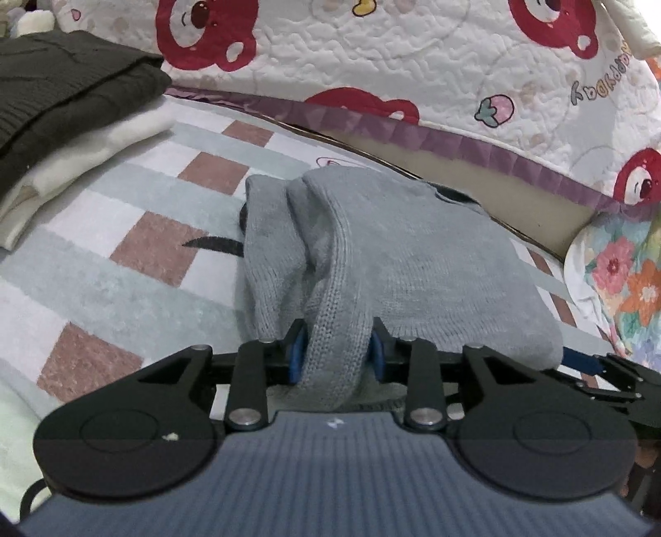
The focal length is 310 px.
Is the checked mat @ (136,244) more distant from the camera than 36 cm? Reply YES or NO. NO
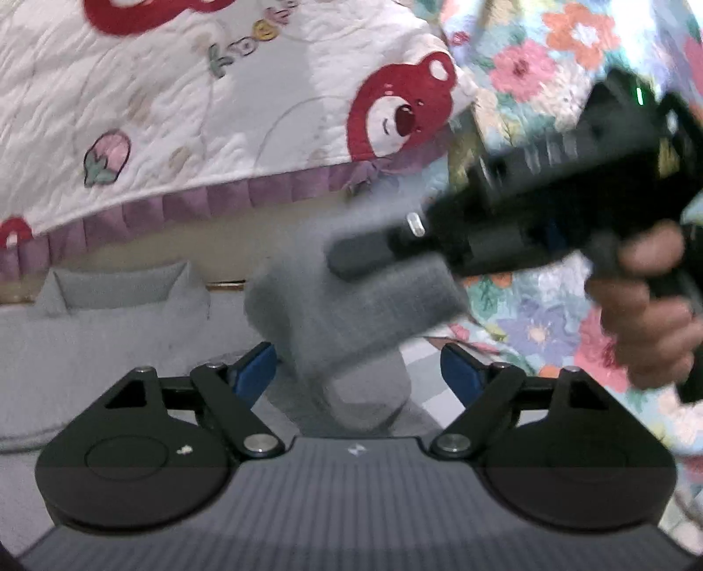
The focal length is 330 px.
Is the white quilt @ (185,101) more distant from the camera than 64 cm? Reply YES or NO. NO
